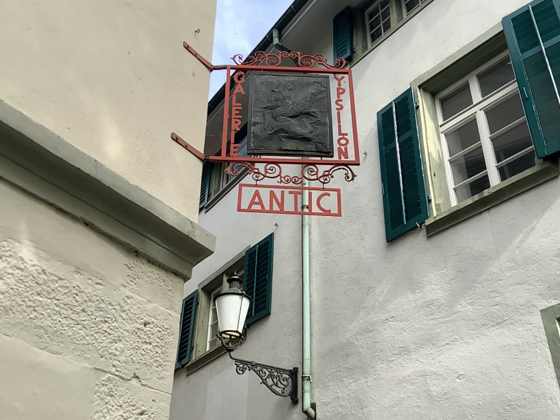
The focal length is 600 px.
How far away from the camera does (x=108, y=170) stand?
2072 millimetres

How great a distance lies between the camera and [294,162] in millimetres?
2656

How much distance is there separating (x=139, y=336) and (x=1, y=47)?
1.05 metres

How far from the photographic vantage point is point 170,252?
2.30m

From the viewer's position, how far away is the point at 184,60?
282cm

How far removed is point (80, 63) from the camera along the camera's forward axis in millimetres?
2223

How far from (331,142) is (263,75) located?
20.1 inches

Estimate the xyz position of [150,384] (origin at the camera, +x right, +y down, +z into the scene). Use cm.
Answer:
(-43, 59, 205)

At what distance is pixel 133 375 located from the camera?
6.54 feet

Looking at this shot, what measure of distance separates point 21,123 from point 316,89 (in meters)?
1.46

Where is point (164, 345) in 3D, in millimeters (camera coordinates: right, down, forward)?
(-406, 478, 2145)

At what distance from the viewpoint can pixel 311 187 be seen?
2623 mm

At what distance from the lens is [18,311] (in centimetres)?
172

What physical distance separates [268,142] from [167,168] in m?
0.50

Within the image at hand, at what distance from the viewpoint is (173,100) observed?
104 inches

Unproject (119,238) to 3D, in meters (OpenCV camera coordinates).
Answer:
(-0.56, 0.10, 2.11)
